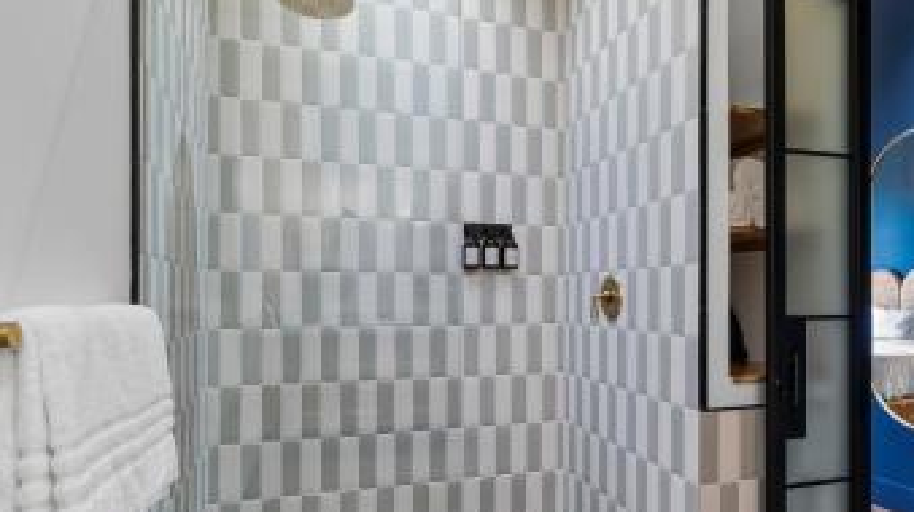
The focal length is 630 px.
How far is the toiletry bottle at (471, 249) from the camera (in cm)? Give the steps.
Edges: (472, 222), (470, 270)
Real size ≈ 20.2 cm
Size in pixels = √((472 − 470)² + (270 − 222)²) = 48 px
Distance = focal length × real size / size in pixels = 630 × 20.2 / 48 = 265.1 cm
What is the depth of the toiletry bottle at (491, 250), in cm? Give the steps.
Edges: (491, 224), (491, 270)
Real size ≈ 19.2 cm
Size in pixels = 270 − 224 = 46 px
Distance = focal length × real size / size in pixels = 630 × 19.2 / 46 = 263.0 cm
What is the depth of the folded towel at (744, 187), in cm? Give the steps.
Edges: (747, 156), (746, 226)
Real size ≈ 22.5 cm
Size in pixels = √((747 − 746)² + (226 − 156)²) = 70 px
Distance = focal length × real size / size in pixels = 630 × 22.5 / 70 = 202.5 cm
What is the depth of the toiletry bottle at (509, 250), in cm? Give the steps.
Edges: (510, 225), (510, 270)
Real size ≈ 19.6 cm
Size in pixels = 270 − 225 = 45 px
Distance = focal length × real size / size in pixels = 630 × 19.6 / 45 = 274.4 cm
